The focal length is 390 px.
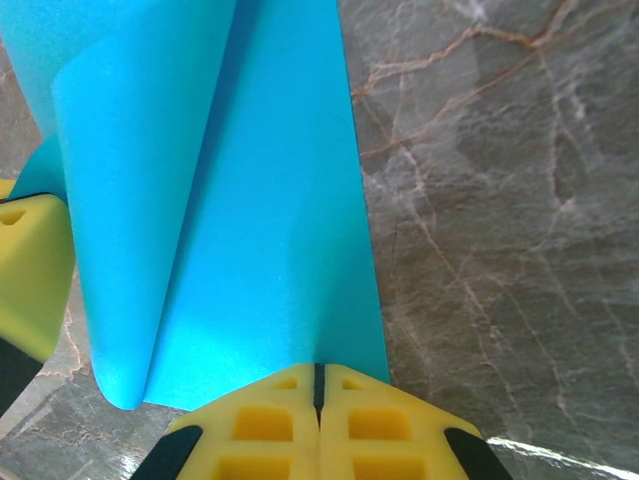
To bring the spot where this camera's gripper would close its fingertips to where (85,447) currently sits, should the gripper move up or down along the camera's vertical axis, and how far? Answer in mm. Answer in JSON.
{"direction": "down", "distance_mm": 68}

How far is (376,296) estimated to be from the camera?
0.256ft

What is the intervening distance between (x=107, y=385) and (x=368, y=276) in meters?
0.096

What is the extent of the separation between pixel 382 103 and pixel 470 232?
26 millimetres

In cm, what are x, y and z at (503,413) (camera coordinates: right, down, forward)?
(3.5, 3.4, 7.4)

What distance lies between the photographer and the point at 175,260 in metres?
0.100

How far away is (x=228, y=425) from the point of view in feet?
0.212

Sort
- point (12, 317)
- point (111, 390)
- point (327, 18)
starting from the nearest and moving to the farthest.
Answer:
point (327, 18) → point (12, 317) → point (111, 390)

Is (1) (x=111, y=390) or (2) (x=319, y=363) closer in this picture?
(2) (x=319, y=363)

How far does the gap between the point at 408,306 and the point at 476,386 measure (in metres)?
0.020

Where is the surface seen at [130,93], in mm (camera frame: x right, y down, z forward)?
(-35, -26, 71)

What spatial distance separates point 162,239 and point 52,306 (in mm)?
35

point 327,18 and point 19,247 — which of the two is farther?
point 19,247

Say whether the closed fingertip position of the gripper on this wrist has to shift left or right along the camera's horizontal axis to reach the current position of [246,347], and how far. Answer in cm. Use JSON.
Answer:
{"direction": "left", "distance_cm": 2.0}

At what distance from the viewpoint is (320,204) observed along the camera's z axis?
0.249 feet

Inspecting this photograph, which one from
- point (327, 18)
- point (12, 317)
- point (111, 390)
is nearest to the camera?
point (327, 18)

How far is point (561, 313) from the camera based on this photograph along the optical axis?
6.3 centimetres

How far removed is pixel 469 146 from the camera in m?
0.061

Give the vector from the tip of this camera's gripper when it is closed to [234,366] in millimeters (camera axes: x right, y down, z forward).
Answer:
(-25, 0, 13)

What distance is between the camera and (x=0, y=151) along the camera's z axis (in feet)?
0.421

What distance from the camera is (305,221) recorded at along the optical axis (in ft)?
0.259

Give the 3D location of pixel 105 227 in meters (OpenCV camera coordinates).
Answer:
(-0.049, -0.002, 0.087)

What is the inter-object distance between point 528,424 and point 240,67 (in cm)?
8.6

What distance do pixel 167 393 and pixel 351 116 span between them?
0.360 feet

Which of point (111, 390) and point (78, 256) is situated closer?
point (78, 256)

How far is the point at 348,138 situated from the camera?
0.226 feet

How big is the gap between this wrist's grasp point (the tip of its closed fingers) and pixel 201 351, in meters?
0.039
